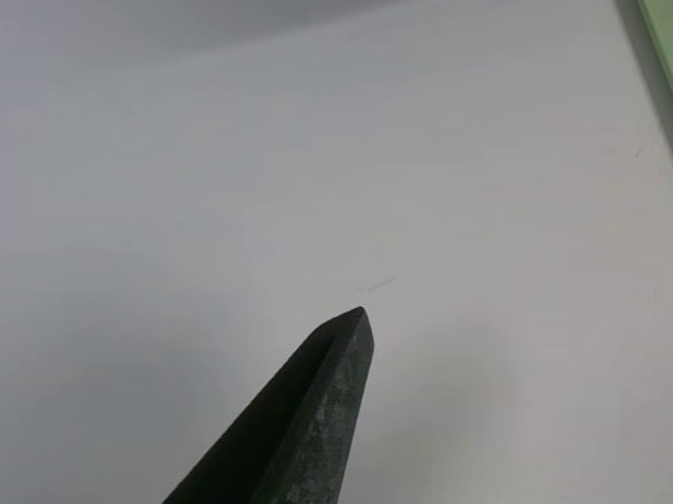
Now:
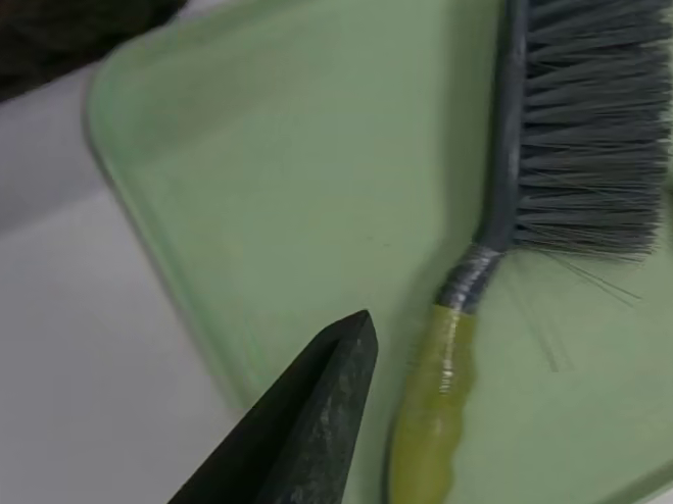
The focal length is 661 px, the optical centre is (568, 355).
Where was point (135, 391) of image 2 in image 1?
[587, 109]
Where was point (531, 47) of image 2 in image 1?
out of view
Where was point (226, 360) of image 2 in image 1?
[669, 99]
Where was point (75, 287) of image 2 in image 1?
[551, 17]
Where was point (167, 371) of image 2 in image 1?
[617, 99]
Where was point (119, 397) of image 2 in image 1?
[573, 112]
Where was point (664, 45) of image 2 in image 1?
out of view
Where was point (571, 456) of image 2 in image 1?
out of view
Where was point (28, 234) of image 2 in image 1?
out of view
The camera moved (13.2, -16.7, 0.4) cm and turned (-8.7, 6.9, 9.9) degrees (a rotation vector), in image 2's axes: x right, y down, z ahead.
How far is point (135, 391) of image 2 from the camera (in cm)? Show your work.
In image 1: (587, 109)
Lens distortion: small
With the camera's turn undone = (587, 109) rotated by (8.7, -6.9, -9.9) degrees = (451, -8)
Disparity in y = -8 - 391 = -399 px
Pixels from centre = -8 - 355 = -363 px
Depth = (focal length * move down - pixels from centre * move ahead) / disparity = (661 * (-16.7) - (-363) * 0.4) / (-399) = (-11038.7 - (-145.2)) / (-399) = -10893.5 / (-399) = 27.3 cm
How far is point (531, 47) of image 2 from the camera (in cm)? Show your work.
In image 1: out of view, so can't triangulate
Depth by eye ~ 25.7 cm
